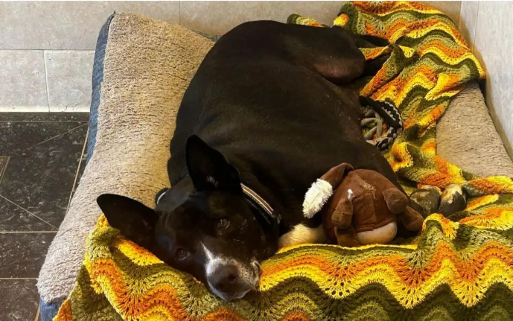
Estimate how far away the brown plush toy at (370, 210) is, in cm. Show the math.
Edges: (303, 214), (421, 214)
Actual size ≈ 30.6 cm
Size in the image = 421 − 303 = 118 px
Focal length ≈ 610 px
Depth = focal length × actual size / size in the image = 610 × 30.6 / 118 = 158.2 cm
